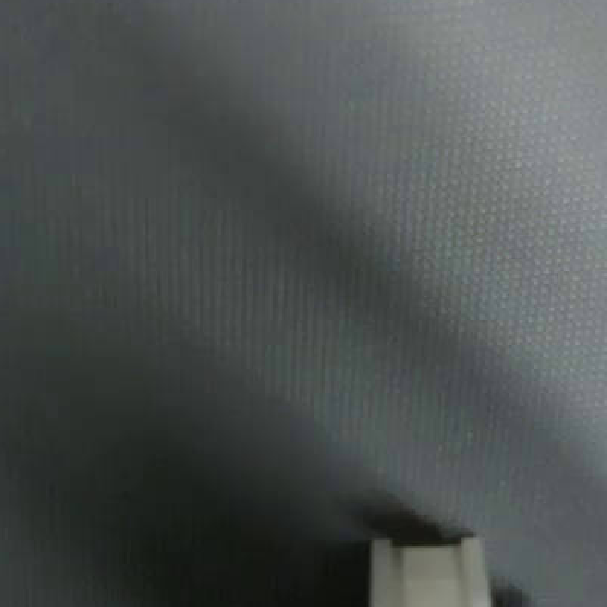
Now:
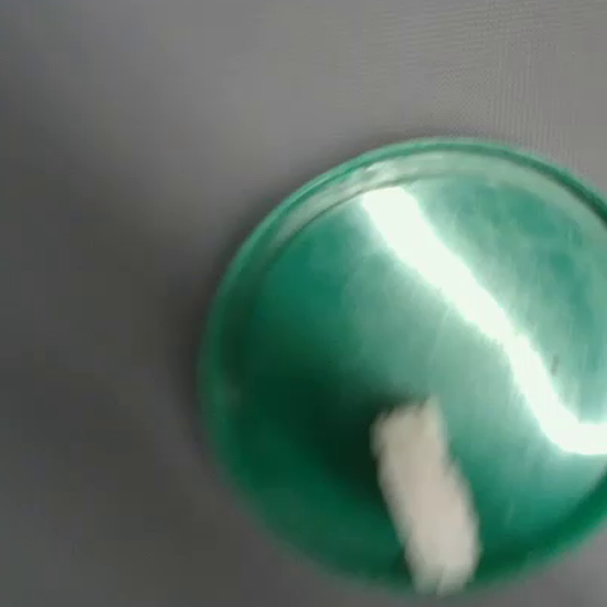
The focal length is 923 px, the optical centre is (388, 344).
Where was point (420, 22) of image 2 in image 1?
out of view
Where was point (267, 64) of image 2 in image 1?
out of view
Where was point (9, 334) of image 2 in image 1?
out of view
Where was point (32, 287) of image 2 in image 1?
out of view
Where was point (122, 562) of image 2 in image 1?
out of view
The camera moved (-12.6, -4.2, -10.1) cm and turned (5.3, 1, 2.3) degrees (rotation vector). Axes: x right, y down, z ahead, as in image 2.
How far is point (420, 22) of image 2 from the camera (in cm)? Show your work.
In image 1: out of view, so can't triangulate
Depth by eye ≈ 17.3 cm
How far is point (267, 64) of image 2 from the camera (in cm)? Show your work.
In image 1: out of view, so can't triangulate
Depth by eye ≈ 17.3 cm
